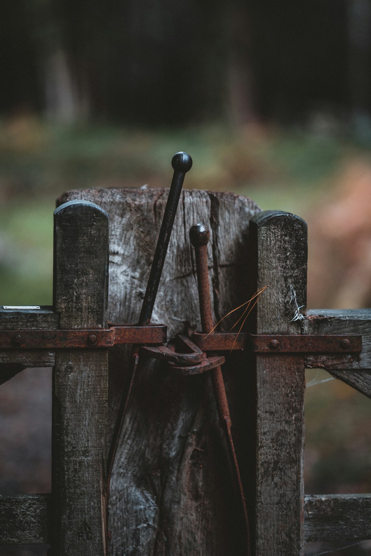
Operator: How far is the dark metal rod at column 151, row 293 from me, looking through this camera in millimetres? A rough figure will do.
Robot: 952mm
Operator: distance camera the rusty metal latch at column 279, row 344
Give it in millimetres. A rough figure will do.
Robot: 968mm
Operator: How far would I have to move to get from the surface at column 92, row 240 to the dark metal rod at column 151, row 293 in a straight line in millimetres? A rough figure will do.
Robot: 105mm
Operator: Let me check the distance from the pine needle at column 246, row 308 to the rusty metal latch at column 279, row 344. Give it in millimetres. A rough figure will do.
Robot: 72mm
